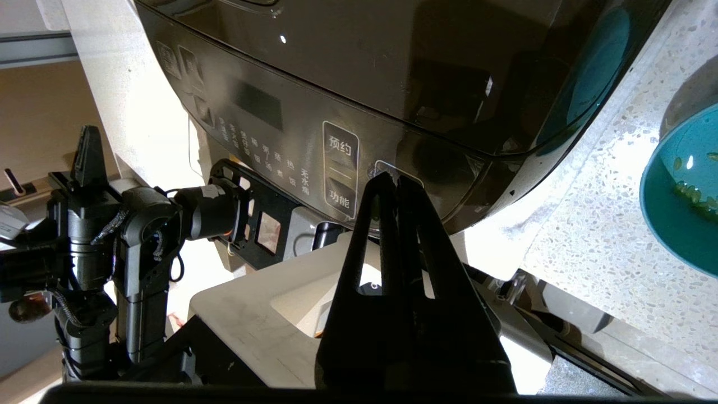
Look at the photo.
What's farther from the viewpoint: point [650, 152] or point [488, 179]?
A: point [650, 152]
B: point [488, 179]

A

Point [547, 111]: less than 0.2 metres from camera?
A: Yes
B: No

A

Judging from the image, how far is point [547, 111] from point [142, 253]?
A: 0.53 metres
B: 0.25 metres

A

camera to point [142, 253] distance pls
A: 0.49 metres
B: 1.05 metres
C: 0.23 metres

A

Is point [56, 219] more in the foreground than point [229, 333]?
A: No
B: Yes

A

